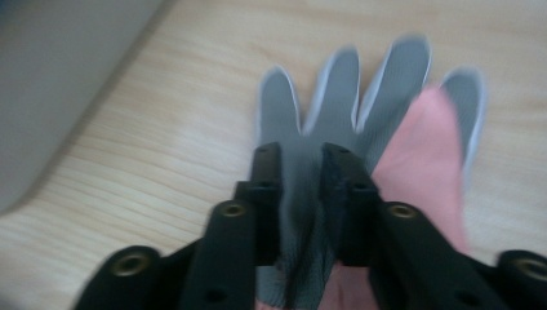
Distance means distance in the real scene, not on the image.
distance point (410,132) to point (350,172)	3.4 inches
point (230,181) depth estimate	6.4 inches
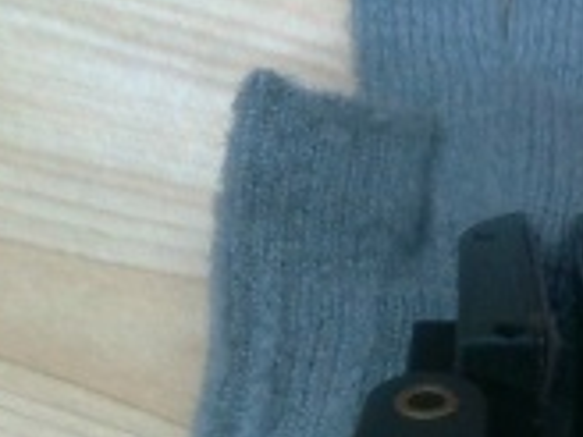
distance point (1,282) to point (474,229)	3.5 inches
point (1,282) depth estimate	5.9 inches
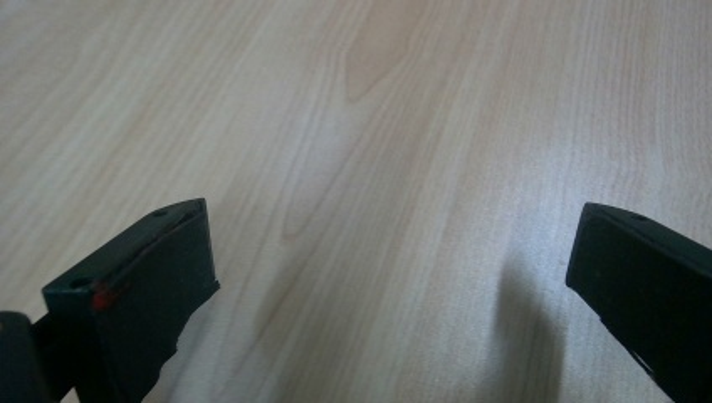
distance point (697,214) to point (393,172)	3.8 inches
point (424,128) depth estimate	5.3 inches
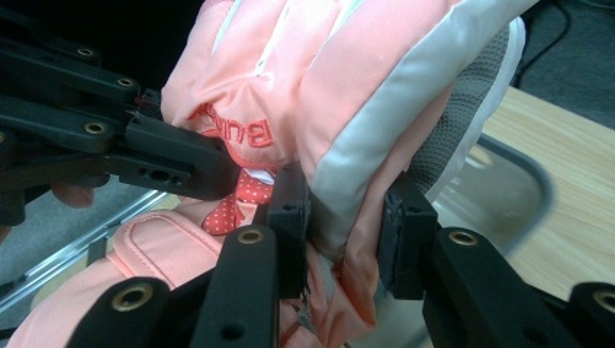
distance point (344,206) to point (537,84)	53.7 inches
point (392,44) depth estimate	2.5 inches
